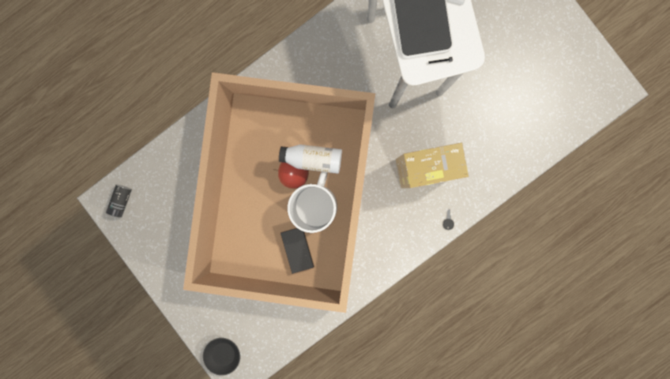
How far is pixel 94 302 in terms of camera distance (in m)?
1.916

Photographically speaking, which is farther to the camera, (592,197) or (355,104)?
(592,197)

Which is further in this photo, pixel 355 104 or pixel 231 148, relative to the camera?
pixel 231 148

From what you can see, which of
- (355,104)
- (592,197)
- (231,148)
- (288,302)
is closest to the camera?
(288,302)

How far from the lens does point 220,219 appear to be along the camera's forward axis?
101.0cm

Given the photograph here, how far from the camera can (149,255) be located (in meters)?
1.018

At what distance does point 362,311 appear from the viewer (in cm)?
188.1

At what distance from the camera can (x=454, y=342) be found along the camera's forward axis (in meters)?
1.869

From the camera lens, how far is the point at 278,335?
3.311 ft

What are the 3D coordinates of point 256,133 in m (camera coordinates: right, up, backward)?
(-0.162, 0.115, -1.007)

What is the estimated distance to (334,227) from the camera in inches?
39.45

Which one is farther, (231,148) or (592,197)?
(592,197)

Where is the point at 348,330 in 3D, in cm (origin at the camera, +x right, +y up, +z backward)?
(5.0, -54.2, -188.3)

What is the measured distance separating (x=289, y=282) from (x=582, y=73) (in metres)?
0.730

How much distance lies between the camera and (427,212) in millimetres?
999

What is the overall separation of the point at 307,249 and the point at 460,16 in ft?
1.703

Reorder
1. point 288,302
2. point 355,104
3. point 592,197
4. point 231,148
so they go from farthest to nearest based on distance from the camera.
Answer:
point 592,197, point 231,148, point 355,104, point 288,302

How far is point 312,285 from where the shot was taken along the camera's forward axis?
1.004m

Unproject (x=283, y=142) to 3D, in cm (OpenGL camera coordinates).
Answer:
(-10.6, 9.6, -100.5)

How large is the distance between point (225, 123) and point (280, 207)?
0.201 metres

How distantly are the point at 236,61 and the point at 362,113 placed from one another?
105.3 cm

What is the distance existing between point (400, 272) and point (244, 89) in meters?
0.479

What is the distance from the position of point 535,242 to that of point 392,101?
118.8cm
